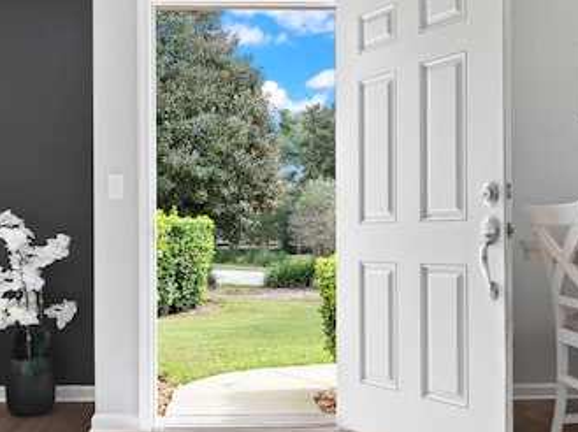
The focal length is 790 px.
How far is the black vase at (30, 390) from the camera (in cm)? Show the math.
Edges: (30, 358), (30, 417)
True size ≈ 30.4 cm
Apparent size = 417 - 358 = 59 px
Distance from the camera = focal length * true size / apparent size = 790 * 30.4 / 59 = 407.1 cm
